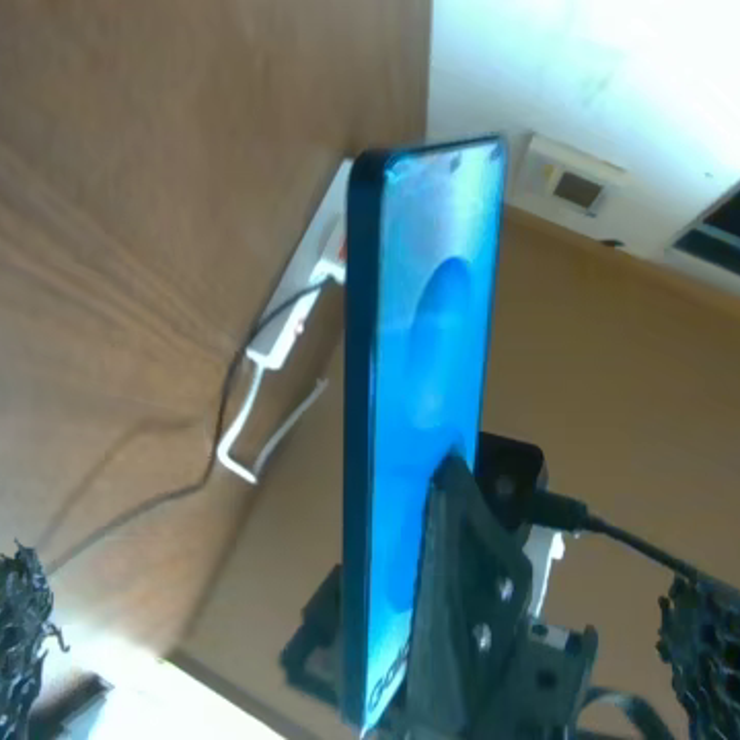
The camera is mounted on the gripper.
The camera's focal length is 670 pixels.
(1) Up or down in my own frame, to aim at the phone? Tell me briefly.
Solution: Up, toward the phone.
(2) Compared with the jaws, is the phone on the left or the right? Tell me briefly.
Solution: My answer: right.
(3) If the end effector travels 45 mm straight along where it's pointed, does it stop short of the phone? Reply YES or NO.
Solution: YES
